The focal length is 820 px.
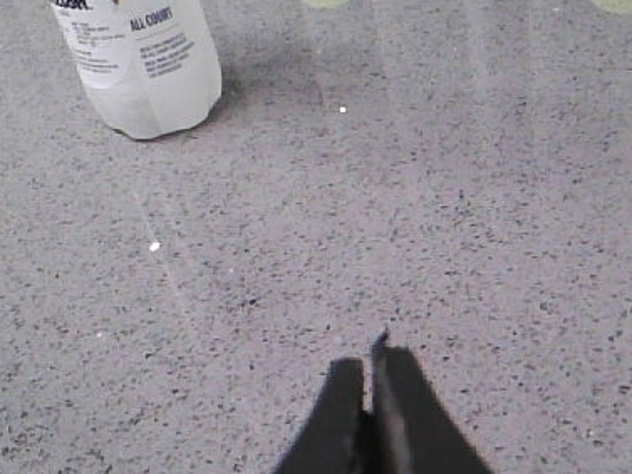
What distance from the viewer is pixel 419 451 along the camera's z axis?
87 mm

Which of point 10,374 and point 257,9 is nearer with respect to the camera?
point 10,374

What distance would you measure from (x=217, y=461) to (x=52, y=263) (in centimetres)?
14.6

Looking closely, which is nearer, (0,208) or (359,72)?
(0,208)

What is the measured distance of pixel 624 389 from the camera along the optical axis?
0.920ft

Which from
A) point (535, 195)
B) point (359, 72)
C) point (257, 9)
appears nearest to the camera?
point (535, 195)

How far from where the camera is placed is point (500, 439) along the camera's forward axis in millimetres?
275

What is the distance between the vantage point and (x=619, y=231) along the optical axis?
339 mm

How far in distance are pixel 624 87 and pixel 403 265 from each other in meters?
0.17

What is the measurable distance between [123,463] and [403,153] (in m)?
0.20

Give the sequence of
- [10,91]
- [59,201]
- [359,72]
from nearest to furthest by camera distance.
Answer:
[59,201], [359,72], [10,91]

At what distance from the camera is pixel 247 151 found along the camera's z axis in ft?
1.42

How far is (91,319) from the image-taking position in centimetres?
35.4

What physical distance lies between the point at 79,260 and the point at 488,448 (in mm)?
208

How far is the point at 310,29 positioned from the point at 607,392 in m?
0.33

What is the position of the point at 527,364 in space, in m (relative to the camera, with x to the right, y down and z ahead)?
(0.076, 0.045, 0.296)

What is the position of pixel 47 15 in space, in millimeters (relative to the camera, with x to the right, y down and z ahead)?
(-197, -163, 614)

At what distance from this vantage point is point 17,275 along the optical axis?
385 mm

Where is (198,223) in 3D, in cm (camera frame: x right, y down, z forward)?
(-5.5, -0.6, 39.2)

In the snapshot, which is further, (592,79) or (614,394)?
(592,79)

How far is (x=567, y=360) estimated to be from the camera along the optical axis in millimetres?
294

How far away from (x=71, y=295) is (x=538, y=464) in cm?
21.0

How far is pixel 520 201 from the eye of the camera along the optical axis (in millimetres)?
363
